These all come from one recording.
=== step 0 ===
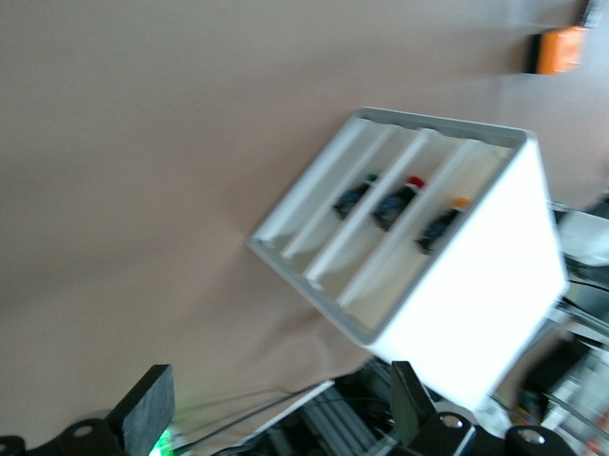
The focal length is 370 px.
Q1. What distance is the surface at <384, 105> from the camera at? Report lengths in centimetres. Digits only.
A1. 61.7

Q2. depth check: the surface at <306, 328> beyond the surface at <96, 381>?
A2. Yep.

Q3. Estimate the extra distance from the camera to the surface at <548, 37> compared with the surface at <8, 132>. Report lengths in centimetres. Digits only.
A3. 33.0

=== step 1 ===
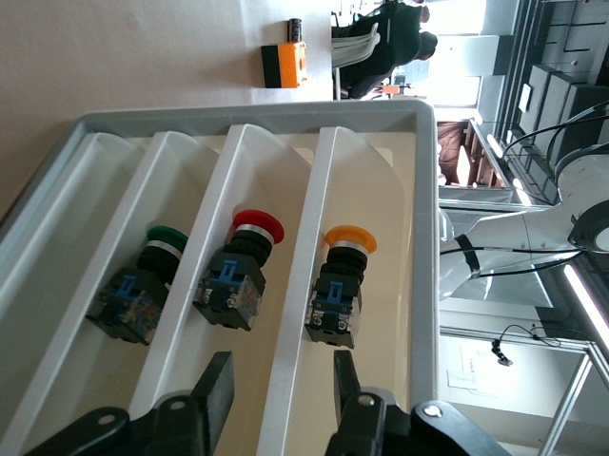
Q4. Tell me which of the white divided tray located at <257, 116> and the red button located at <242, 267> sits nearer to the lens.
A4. red button

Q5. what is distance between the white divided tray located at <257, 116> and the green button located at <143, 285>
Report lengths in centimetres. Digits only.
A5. 13.8

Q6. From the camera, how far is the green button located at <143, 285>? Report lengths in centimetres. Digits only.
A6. 23.3

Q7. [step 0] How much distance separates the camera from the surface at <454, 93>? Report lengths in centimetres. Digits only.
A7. 69.2

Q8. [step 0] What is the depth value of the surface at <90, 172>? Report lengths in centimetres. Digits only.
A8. 42.9

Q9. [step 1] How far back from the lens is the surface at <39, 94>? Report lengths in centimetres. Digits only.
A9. 27.6

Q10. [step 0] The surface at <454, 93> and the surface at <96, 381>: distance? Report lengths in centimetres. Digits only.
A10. 77.4

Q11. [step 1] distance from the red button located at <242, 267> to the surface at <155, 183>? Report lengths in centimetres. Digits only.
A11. 10.5

